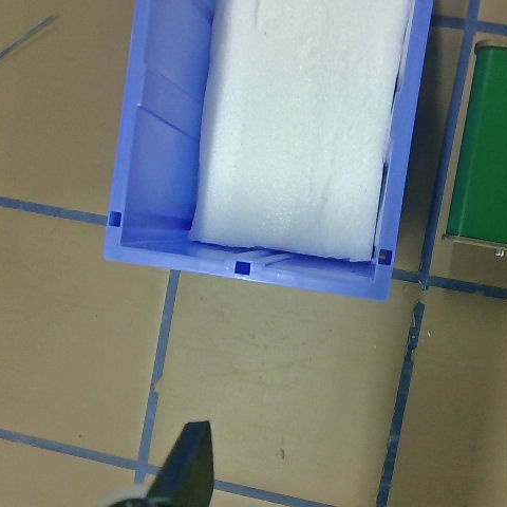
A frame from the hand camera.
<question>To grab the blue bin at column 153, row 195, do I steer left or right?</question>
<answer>Left.</answer>
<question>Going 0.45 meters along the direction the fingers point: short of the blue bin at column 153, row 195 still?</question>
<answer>No.</answer>
